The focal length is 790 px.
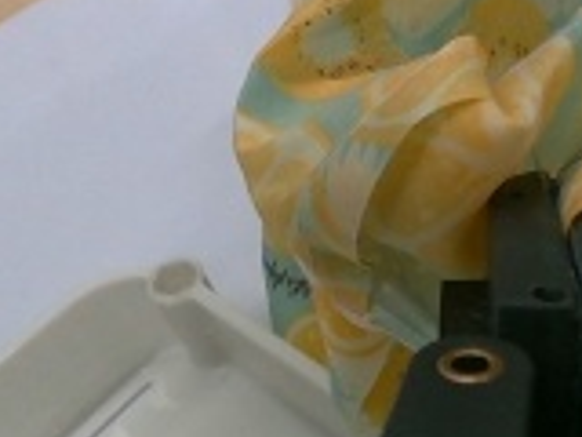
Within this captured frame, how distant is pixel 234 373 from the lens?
258mm

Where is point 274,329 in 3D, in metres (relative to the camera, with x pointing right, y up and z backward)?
(-0.003, -0.032, -0.236)

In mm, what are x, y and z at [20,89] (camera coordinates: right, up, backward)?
(-120, 60, -398)

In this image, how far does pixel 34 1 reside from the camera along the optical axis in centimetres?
48.7

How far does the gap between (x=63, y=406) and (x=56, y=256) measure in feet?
0.24

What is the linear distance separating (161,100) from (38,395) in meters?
0.15

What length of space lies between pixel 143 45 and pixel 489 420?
356 mm

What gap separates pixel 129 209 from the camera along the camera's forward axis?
0.32 meters

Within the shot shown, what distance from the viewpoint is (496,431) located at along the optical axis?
0.206 feet

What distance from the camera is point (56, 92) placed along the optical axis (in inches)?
15.31

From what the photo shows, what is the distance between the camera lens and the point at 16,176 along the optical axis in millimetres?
357

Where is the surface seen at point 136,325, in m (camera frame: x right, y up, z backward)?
(-0.045, -0.033, -0.261)

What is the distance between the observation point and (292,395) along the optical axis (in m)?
0.23

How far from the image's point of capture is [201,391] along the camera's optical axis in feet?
0.85

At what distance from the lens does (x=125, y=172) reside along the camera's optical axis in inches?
13.35
